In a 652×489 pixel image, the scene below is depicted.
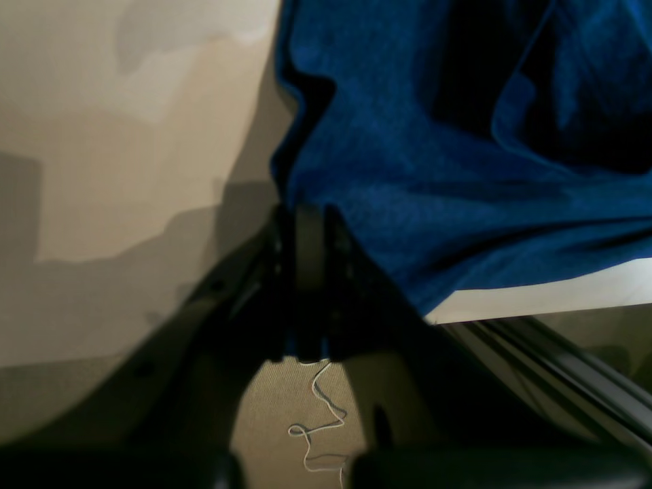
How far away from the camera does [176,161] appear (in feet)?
0.39

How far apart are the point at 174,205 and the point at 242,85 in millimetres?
46

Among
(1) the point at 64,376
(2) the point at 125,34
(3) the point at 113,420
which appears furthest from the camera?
(1) the point at 64,376

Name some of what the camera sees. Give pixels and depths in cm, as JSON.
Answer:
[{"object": "t-shirt", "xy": [471, 156], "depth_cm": 16.3}, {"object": "tabletop", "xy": [29, 169], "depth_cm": 10.4}]

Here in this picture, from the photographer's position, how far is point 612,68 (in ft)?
0.52

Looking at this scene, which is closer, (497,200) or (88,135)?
(88,135)

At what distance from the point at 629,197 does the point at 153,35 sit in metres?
0.23

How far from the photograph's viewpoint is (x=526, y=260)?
0.19 metres

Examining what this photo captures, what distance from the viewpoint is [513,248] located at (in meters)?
0.18

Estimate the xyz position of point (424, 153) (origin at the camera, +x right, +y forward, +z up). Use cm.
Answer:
(4.0, 15.5, 3.7)

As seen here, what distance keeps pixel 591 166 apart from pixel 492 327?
0.20 meters

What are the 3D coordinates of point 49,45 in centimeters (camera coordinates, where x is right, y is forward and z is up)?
(-7.4, 9.4, 5.4)

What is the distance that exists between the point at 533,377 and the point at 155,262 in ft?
1.05

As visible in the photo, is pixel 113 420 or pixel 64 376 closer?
pixel 113 420

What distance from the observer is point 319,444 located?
54.53 inches

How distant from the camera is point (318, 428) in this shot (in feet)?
4.40

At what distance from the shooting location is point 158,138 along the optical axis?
113mm

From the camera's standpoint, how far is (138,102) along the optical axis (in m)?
0.11
